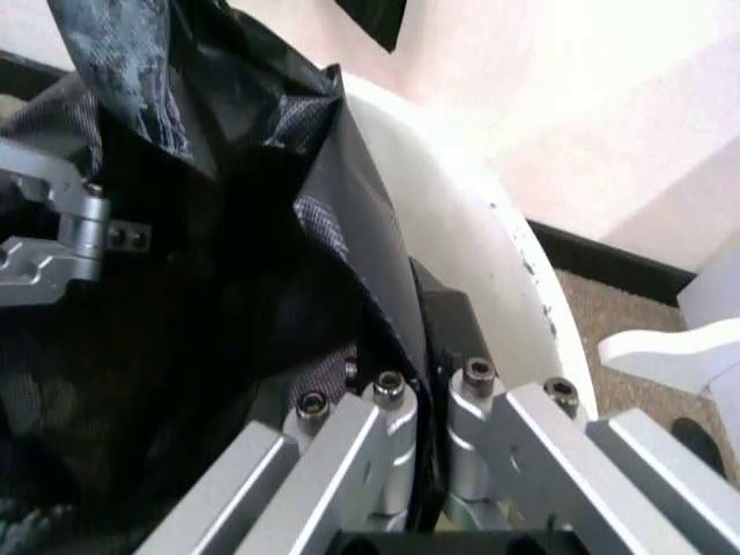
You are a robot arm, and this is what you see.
farthest of the spot at pixel x=703, y=43 and the spot at pixel x=637, y=254	The spot at pixel x=637, y=254
more remote of the spot at pixel x=287, y=24 and the spot at pixel x=630, y=309	The spot at pixel x=630, y=309
the spot at pixel x=390, y=34 camera range	364 mm
estimated depth of the spot at pixel x=354, y=26	409 mm
est. distance the spot at pixel x=637, y=254 to the spot at pixel x=354, y=26	466 mm
